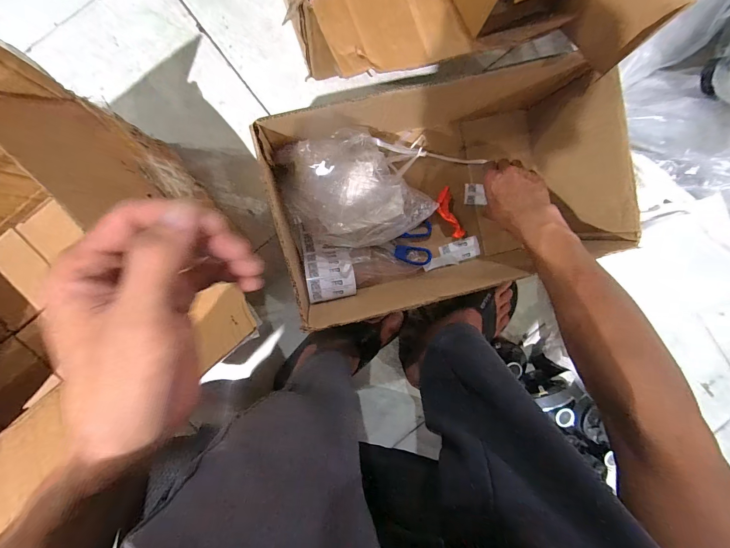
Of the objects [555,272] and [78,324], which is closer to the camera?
[78,324]

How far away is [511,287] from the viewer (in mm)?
546

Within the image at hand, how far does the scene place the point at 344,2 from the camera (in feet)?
1.111

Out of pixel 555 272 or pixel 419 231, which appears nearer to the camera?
pixel 555 272

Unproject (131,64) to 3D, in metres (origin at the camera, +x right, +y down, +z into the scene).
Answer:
(-0.330, -0.295, 0.472)

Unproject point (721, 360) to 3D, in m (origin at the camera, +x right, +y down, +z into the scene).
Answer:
(0.682, 0.166, 0.639)

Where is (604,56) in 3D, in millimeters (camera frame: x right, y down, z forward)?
(232, -210, 323)

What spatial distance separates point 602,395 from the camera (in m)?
0.270

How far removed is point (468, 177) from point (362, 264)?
0.218 metres

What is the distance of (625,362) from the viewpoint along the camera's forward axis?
0.826 feet

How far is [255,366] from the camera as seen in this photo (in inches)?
21.03

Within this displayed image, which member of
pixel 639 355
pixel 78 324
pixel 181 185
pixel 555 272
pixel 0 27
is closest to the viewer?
pixel 78 324

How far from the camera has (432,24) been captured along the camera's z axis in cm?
33.9

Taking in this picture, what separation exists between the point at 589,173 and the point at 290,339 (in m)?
0.489

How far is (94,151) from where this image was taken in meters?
0.328

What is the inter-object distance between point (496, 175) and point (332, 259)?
251 mm

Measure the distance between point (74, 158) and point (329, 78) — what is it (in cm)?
33.7

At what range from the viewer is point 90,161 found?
12.92 inches

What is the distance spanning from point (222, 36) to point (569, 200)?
1.818ft

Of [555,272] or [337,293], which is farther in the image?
[337,293]

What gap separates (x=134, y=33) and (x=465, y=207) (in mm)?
543

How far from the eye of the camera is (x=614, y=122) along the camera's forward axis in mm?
390

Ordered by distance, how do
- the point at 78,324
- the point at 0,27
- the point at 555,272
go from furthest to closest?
the point at 0,27, the point at 555,272, the point at 78,324
